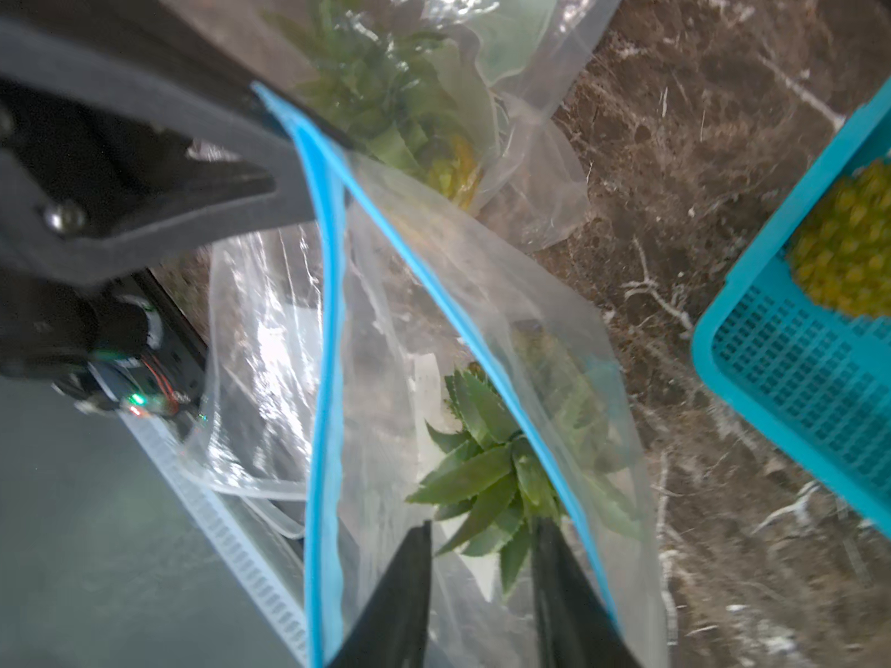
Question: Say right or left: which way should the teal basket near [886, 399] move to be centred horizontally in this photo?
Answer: Left

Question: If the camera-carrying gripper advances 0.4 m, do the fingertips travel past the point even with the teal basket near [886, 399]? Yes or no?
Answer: Yes

